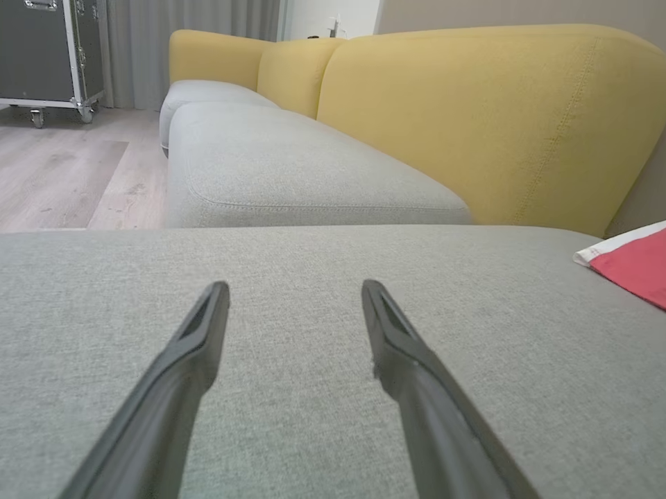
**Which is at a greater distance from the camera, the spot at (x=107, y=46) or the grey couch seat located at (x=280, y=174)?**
The more distant is the spot at (x=107, y=46).

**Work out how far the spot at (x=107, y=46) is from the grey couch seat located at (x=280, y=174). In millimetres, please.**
Estimated: 3216 millimetres.

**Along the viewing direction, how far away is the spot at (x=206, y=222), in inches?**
Depth: 19.9 inches.

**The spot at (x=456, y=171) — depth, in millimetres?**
That's 817 millimetres.

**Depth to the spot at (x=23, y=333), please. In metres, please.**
It's about 0.152 metres away.

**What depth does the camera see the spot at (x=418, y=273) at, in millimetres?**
I'd say 288 millimetres.

